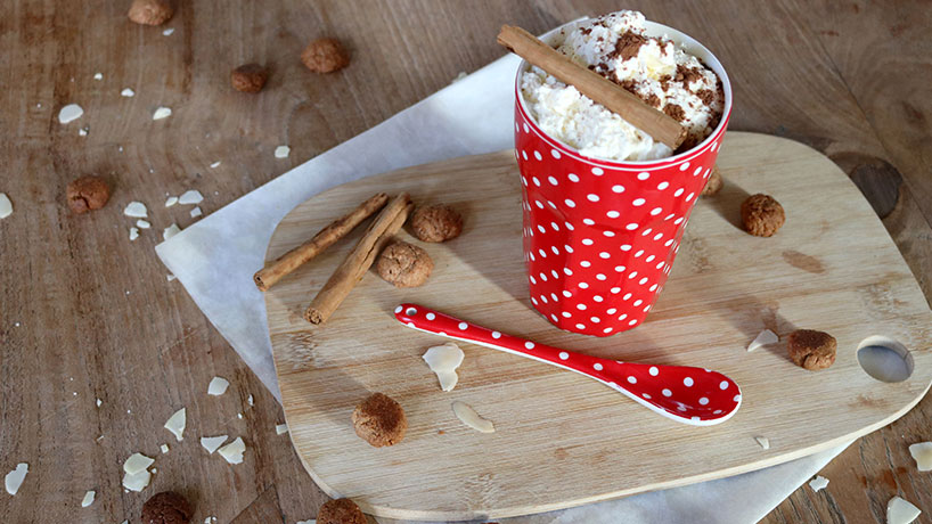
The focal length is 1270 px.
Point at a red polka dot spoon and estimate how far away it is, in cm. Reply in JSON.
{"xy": [621, 376], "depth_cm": 55.1}
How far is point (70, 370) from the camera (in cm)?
58.8
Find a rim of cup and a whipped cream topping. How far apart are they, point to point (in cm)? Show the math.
Rim of cup: at (636, 164), depth ~ 46.7 cm
Whipped cream topping: at (632, 74), depth ~ 48.9 cm
Difference in the image plane ~ 3.7 cm
Depth difference = 48.9 - 46.7 = 2.2 cm
Straight-line distance = sqrt(difference in the image plane**2 + depth difference**2) = sqrt(3.7**2 + 2.2**2) = 4.3 cm
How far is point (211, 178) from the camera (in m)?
0.67
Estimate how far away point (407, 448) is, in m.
0.53
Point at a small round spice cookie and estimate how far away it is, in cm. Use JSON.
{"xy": [405, 264], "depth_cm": 58.3}
